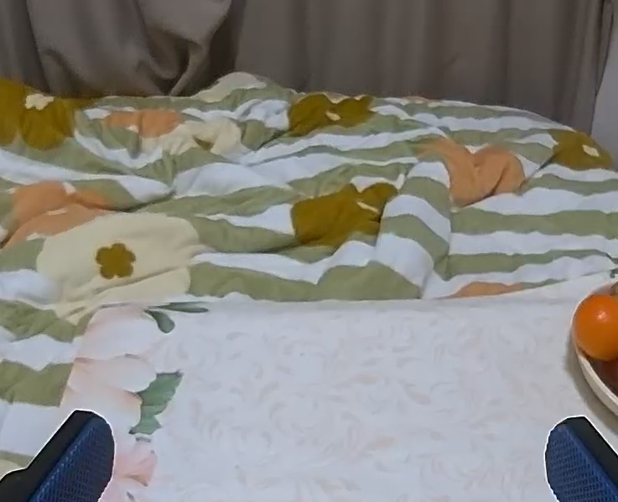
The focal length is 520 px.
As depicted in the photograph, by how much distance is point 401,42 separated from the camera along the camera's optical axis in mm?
1411

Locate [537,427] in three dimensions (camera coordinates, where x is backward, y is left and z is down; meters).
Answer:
(-0.373, -0.184, 0.143)

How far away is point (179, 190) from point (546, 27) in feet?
3.89

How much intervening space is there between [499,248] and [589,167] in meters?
0.44

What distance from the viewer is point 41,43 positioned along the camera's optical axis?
122.3 centimetres

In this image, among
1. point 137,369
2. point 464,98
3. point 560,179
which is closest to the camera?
point 137,369

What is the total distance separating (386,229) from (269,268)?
0.19m

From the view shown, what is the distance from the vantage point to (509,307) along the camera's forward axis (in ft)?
1.60

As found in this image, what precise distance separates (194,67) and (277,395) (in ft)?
3.78

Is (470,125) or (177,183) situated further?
(470,125)

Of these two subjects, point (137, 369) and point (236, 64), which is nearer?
point (137, 369)

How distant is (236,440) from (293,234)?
51.6 cm

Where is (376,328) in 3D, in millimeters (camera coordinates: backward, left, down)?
(-466, -62, 70)

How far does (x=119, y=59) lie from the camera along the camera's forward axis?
129.5 cm

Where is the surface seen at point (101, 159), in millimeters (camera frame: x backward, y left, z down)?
(-994, 428, -190)

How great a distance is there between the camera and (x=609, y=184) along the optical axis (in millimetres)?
1003

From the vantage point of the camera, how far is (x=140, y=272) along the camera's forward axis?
799mm

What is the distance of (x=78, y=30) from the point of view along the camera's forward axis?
1235mm

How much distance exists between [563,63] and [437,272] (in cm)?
105.2

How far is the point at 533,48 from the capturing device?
4.638ft

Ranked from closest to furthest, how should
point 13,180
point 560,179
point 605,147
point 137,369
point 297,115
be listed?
point 137,369 < point 13,180 < point 560,179 < point 297,115 < point 605,147

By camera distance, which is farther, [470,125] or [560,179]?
[470,125]

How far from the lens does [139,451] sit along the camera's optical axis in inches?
14.23
